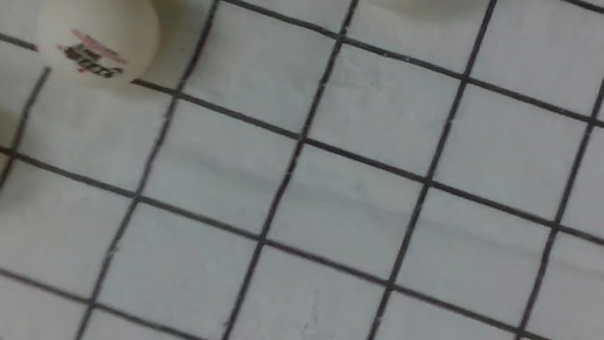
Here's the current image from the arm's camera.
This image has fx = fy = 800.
Looking at this photo, what's the depth of the spot at (337, 262)?
About 28.5 cm.
How far away does the spot at (181, 240) sit from the point where this was shot?
I'd estimate 29.3 cm.
How far is the spot at (580, 82) from where the picture was taken?
It's about 28.7 cm away.
